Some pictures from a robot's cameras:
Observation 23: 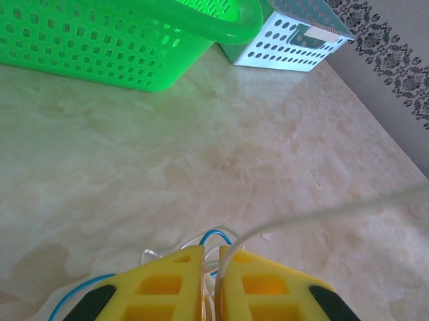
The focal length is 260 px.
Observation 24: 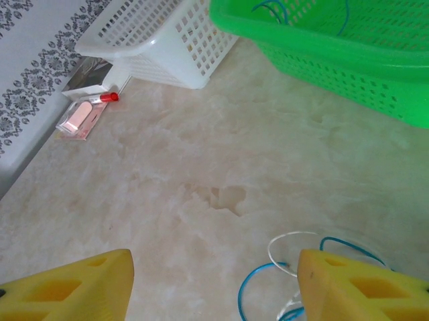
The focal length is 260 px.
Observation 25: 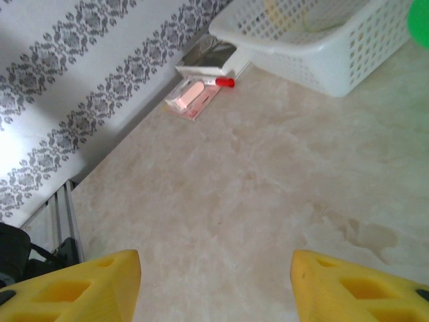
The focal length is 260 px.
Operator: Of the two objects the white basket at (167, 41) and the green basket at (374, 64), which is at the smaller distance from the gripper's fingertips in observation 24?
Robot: The green basket.
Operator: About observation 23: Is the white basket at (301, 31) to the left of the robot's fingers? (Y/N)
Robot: N.
